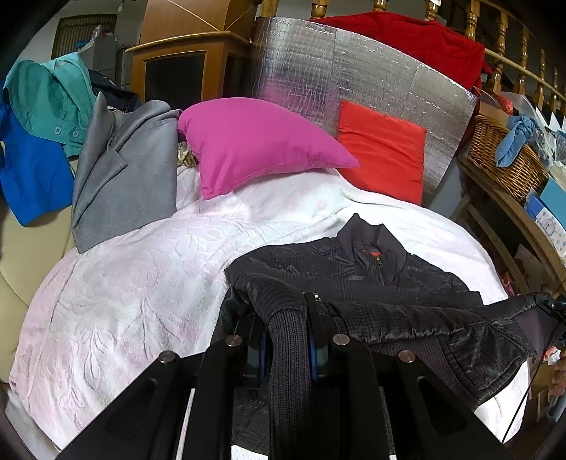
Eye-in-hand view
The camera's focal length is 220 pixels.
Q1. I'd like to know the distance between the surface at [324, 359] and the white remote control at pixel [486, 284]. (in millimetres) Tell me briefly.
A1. This image doesn't seem to have a white remote control in it.

